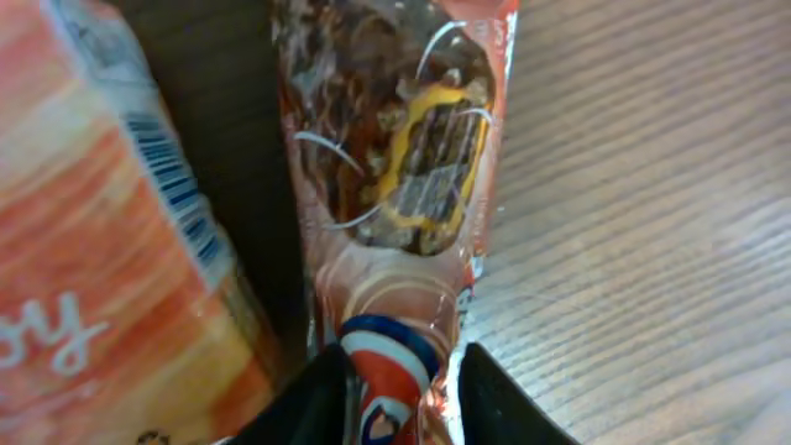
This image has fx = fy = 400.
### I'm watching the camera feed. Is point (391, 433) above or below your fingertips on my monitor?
below

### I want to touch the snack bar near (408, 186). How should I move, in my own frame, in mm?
right by 3; up by 47; back by 5

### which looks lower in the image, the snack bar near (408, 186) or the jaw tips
the jaw tips

